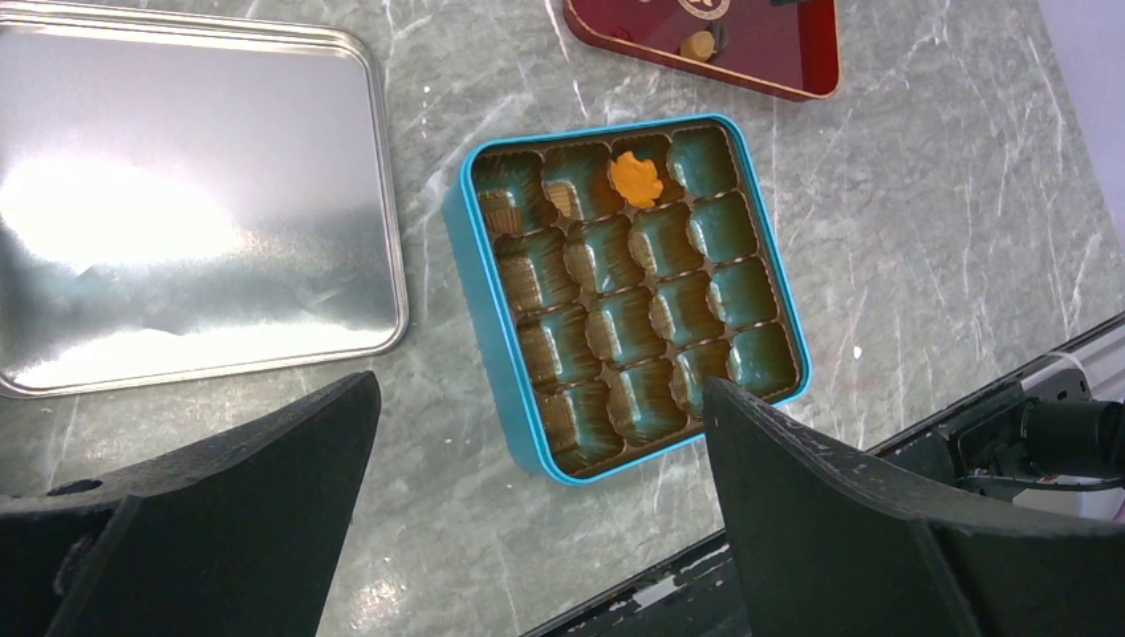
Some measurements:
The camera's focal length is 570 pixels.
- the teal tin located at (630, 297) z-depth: 0.35 metres
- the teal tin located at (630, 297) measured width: 0.19 metres
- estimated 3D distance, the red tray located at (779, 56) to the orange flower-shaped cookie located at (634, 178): 0.21 metres
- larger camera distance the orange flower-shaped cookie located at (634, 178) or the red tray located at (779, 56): the red tray
